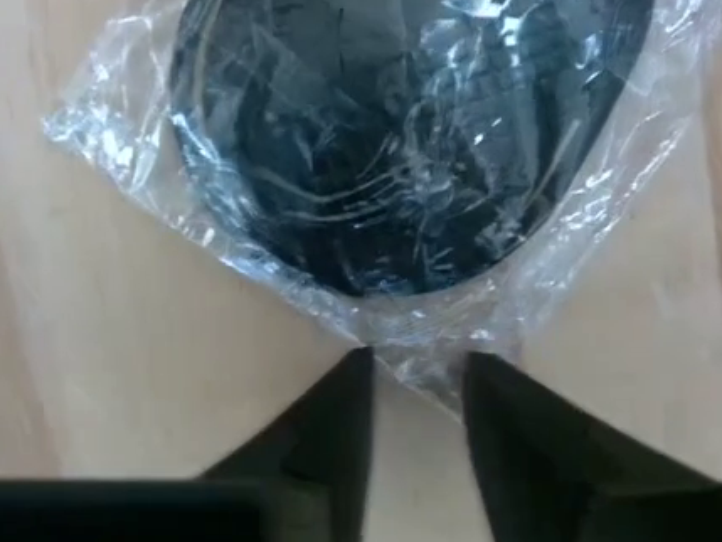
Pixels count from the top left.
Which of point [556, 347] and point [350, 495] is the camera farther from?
Point [556, 347]
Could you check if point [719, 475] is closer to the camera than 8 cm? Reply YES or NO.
NO
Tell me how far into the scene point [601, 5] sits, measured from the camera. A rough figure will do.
Approximately 10 cm
